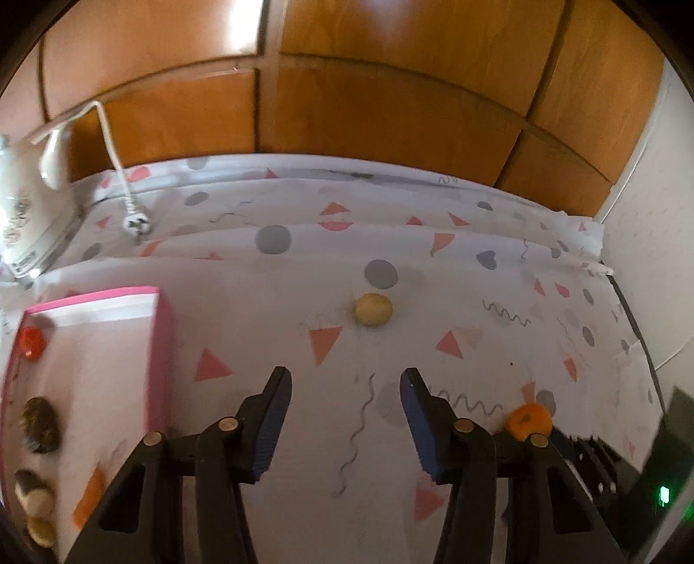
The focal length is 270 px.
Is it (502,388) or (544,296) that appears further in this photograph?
(544,296)

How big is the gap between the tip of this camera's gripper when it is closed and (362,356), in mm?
57

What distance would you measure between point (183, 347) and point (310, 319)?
9.7 cm

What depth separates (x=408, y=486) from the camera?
0.134m

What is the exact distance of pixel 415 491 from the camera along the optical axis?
13.2cm

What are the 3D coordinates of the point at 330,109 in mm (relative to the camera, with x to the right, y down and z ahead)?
(-17, -238, 267)

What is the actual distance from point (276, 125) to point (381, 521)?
0.400 m

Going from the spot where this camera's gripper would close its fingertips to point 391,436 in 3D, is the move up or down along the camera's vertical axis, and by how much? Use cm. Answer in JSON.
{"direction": "down", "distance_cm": 5.2}

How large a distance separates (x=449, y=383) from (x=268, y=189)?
10.47 inches

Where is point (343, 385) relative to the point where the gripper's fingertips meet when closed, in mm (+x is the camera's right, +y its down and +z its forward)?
(0, 21, 40)

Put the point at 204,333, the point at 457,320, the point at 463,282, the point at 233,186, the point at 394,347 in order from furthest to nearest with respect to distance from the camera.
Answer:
1. the point at 233,186
2. the point at 463,282
3. the point at 457,320
4. the point at 394,347
5. the point at 204,333

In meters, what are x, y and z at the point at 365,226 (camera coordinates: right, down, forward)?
(0.019, -0.068, 0.232)

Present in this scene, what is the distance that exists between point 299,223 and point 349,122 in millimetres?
178

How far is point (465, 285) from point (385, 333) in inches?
4.30

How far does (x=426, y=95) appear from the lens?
0.836 feet

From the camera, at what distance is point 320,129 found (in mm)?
287

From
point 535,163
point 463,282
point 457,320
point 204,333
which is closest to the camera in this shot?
point 204,333

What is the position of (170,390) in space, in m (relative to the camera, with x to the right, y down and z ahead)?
(-0.114, 0.058, 0.140)

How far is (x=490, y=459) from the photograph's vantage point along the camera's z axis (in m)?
0.057

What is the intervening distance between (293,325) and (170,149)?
30.7 centimetres

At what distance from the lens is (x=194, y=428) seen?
131mm

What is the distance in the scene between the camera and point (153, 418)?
0.108 meters

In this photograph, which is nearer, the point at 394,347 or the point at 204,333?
the point at 204,333

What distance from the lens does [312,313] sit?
0.199 m

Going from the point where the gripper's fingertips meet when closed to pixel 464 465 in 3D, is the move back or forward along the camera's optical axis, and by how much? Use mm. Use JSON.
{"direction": "back", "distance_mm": 72}

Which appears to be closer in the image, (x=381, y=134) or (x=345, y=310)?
(x=345, y=310)

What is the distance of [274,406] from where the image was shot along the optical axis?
0.295 feet
